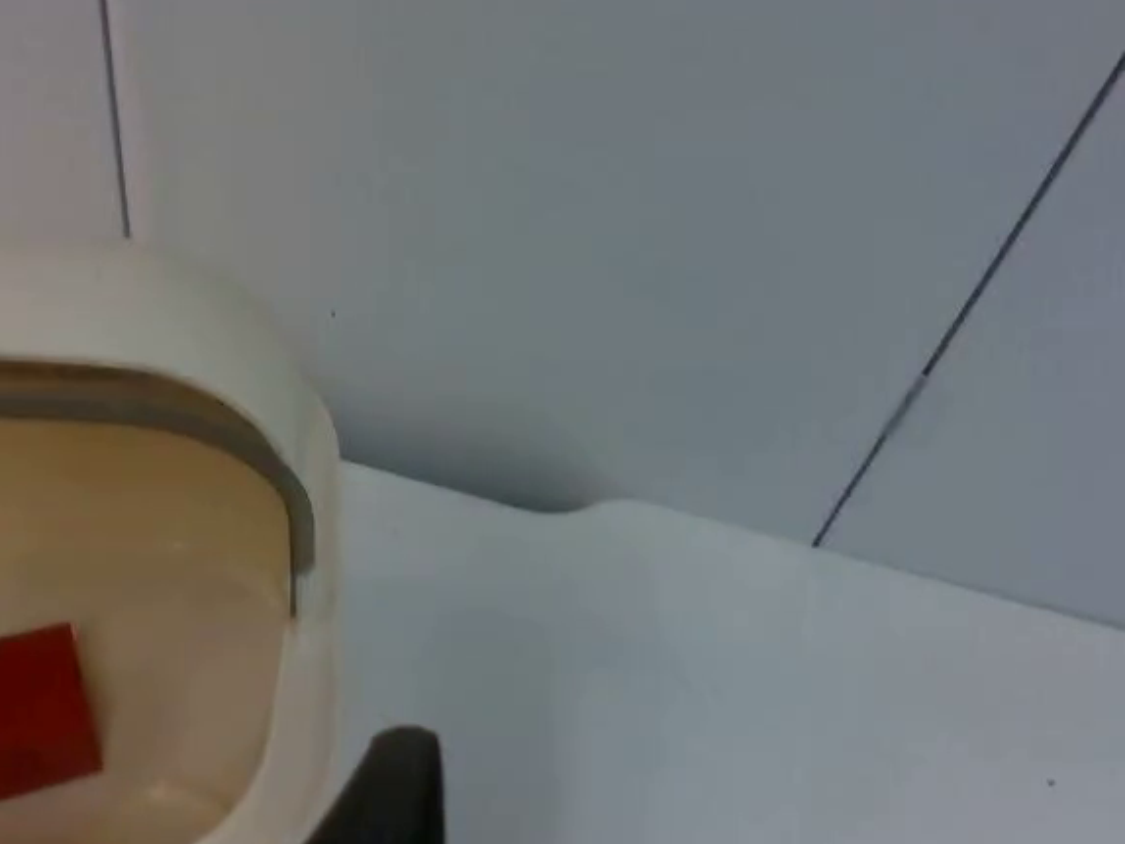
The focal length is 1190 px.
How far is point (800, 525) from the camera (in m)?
0.691
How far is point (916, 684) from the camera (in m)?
0.653
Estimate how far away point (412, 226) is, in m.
0.579
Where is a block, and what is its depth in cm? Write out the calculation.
Position in the image: (24, 709)
Opposite edges: (7, 637), (44, 787)
Apparent size = sqrt((44 - 7)**2 + (787 - 637)**2) = 154 px
Physical size ~ 6.7 cm
Distance = focal length * physical size / apparent size = 1190 * 6.7 / 154 = 51.8 cm
